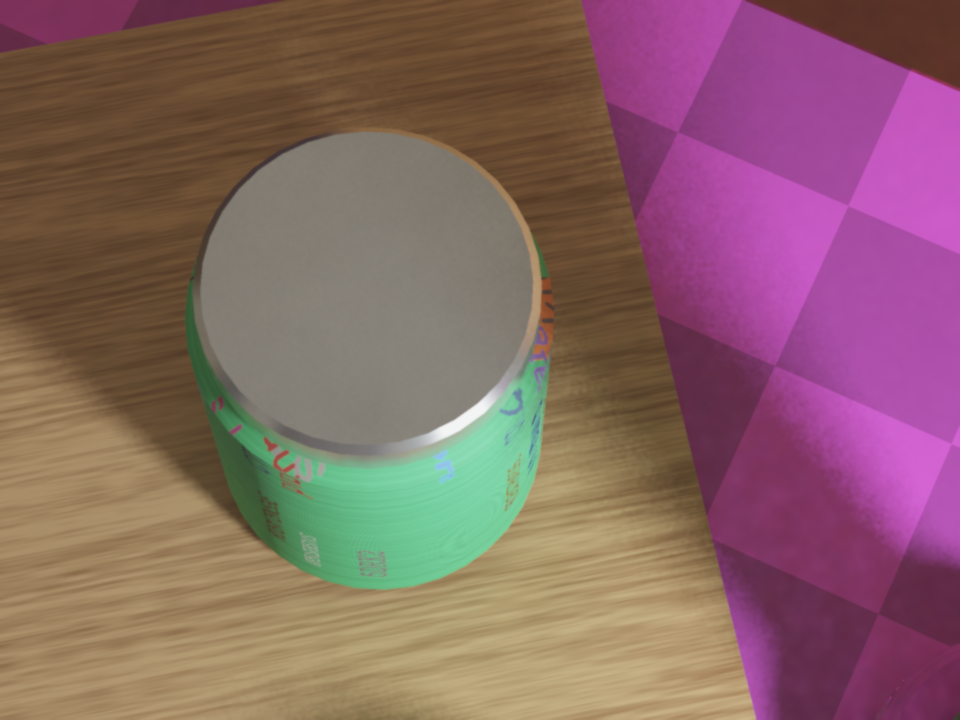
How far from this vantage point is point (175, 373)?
737mm

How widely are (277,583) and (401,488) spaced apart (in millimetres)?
112

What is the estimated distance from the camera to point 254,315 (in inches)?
24.00

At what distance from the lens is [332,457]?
1.986ft

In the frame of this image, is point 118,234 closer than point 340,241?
No

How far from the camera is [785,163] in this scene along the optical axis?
2.492ft

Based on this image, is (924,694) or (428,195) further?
(924,694)

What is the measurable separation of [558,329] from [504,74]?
80 mm

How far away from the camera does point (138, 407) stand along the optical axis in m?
0.73

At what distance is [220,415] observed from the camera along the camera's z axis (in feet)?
2.04

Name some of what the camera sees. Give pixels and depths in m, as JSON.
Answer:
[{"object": "jar", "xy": [373, 355], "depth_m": 0.607}]

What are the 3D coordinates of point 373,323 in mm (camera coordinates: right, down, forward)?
(-25, -8, 609)

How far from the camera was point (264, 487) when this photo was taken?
2.120ft

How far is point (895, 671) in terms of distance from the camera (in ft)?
2.34

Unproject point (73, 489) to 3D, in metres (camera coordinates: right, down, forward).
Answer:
(-0.112, 0.036, 0.726)

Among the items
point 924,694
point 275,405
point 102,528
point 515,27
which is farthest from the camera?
point 515,27

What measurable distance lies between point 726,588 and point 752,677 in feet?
0.08

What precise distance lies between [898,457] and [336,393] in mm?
198
